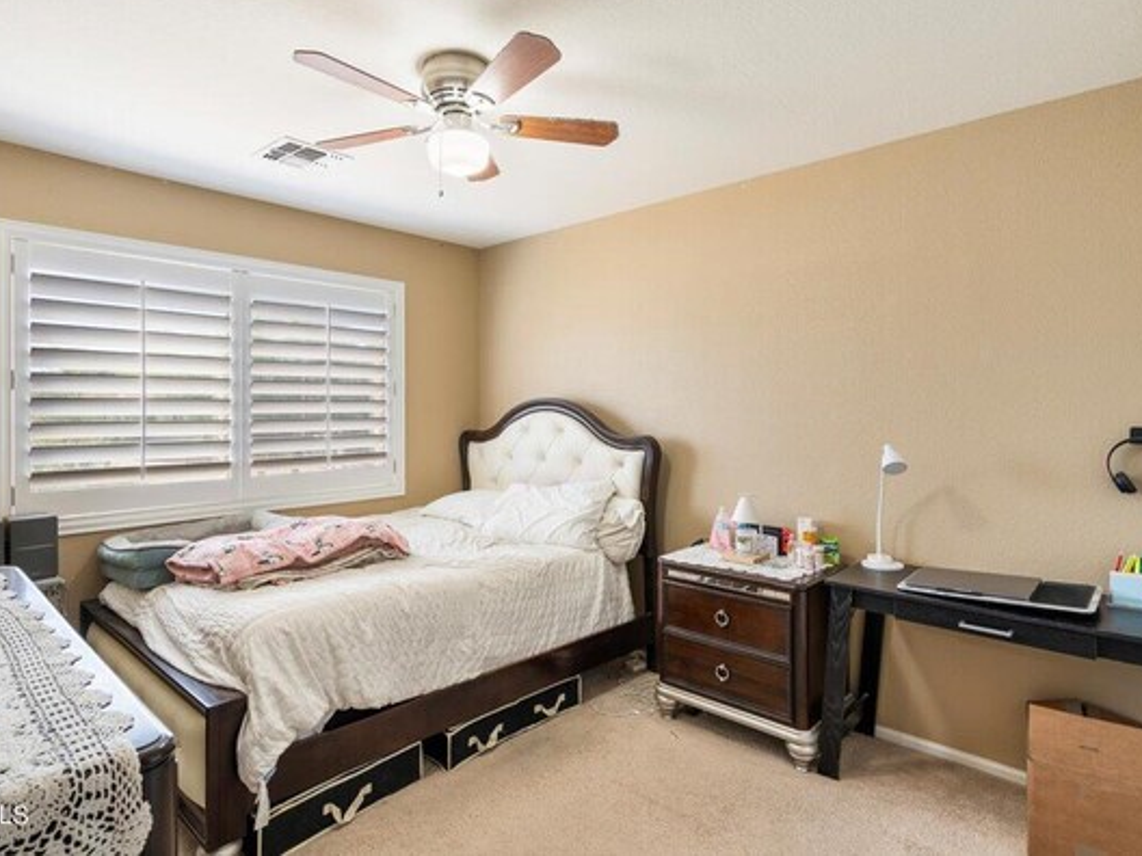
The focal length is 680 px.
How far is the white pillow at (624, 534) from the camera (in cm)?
327.3
